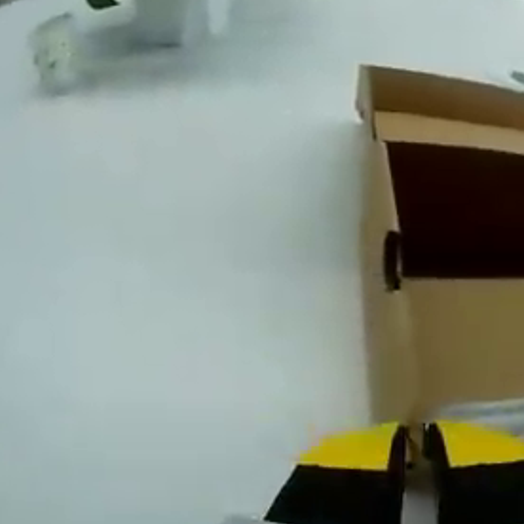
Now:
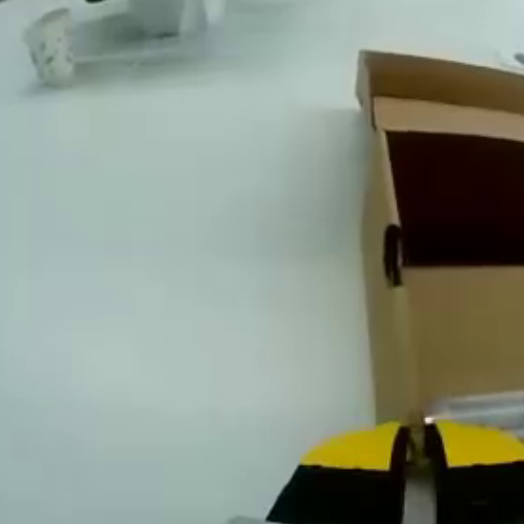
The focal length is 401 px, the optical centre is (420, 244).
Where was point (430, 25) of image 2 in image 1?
[429, 42]
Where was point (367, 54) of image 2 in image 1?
[367, 68]
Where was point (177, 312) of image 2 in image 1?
[177, 315]
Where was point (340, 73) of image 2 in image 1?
[341, 86]
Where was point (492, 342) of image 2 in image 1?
[489, 350]
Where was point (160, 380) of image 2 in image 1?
[158, 381]
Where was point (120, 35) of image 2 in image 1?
[123, 42]
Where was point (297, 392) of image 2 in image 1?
[295, 396]
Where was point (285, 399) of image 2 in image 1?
[283, 403]
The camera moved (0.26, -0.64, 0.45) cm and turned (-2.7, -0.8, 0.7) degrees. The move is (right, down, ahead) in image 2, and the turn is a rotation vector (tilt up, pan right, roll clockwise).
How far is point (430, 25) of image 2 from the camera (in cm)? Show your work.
In image 1: (429, 42)
Lens distortion: too large to triangulate
Depth: about 51.1 cm
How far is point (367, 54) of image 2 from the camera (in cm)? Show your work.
In image 1: (367, 68)
Lens distortion: too large to triangulate
Depth: about 30.7 cm
